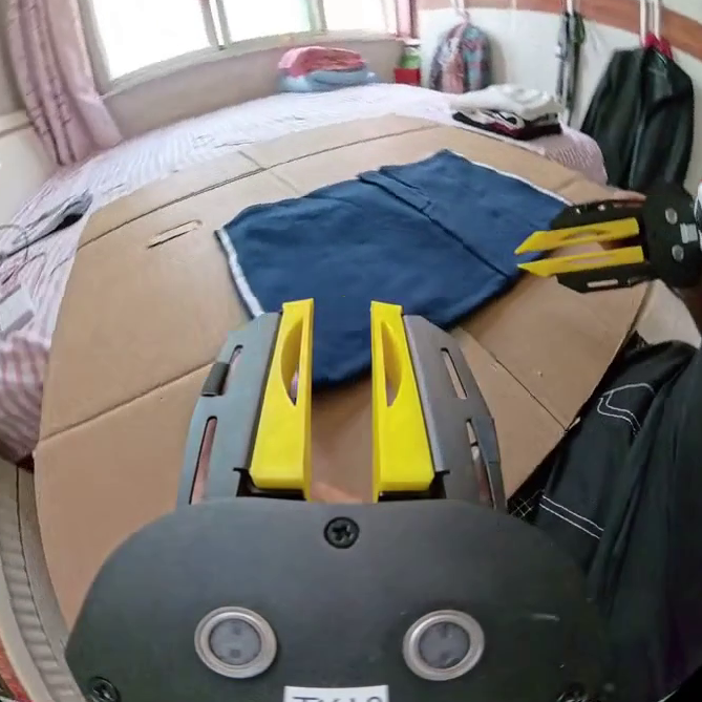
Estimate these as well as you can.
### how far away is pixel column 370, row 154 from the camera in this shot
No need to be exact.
about 0.9 metres

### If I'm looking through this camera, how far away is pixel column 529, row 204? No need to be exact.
about 0.6 metres

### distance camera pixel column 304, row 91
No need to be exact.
about 2.3 metres

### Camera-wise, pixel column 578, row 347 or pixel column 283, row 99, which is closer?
pixel column 578, row 347

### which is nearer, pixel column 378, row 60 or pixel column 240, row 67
pixel column 240, row 67

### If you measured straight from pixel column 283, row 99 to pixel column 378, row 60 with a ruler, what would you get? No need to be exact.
about 2.0 metres

